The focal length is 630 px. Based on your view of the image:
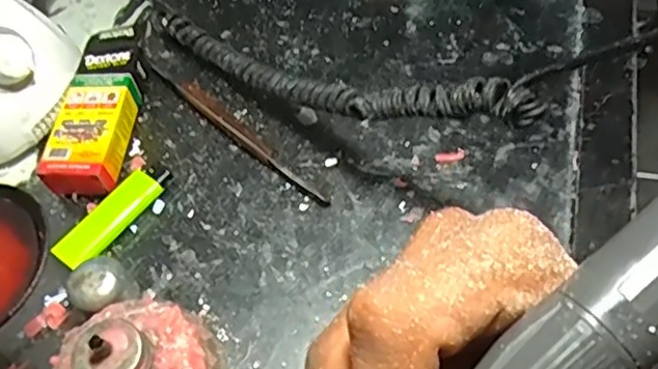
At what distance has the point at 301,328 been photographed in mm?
327

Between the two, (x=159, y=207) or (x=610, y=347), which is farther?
(x=159, y=207)

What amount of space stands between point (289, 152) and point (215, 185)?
4.9 cm

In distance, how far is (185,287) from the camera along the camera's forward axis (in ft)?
1.127

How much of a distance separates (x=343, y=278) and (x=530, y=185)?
4.75 inches

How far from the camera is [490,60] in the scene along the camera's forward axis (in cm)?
41.2

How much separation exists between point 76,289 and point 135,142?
0.114 m

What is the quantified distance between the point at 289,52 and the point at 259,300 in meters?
0.179

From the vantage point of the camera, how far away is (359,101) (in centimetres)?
31.3

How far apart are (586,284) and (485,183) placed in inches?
8.90

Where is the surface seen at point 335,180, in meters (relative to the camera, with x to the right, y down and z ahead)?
(0.004, -0.002, 0.372)

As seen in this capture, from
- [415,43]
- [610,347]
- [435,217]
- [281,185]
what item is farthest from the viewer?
[415,43]

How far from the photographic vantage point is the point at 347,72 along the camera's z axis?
41.6cm

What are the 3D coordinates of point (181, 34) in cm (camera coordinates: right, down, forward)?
(-10.0, -10.1, 42.6)

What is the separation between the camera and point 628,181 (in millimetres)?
360

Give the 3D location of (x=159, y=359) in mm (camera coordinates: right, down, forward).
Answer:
(-72, 74, 267)

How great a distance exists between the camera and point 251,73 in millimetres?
392

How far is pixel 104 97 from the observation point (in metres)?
0.386

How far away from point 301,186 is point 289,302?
6.9 cm

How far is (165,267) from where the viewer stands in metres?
0.350

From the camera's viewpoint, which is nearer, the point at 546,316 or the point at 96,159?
the point at 546,316

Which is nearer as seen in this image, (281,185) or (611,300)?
(611,300)

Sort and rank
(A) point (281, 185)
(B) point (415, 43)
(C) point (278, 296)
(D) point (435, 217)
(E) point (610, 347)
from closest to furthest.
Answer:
(E) point (610, 347) → (D) point (435, 217) → (C) point (278, 296) → (A) point (281, 185) → (B) point (415, 43)
